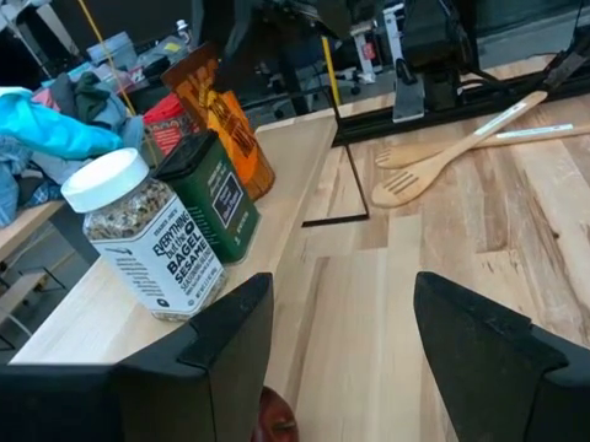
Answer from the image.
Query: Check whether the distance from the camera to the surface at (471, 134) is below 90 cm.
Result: yes
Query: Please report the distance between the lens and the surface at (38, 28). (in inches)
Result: 132 in
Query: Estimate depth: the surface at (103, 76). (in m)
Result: 2.22 m
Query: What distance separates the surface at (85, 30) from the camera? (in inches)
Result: 120 in
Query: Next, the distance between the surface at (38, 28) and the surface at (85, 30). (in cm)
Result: 66 cm
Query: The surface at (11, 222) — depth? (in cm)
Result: 104 cm
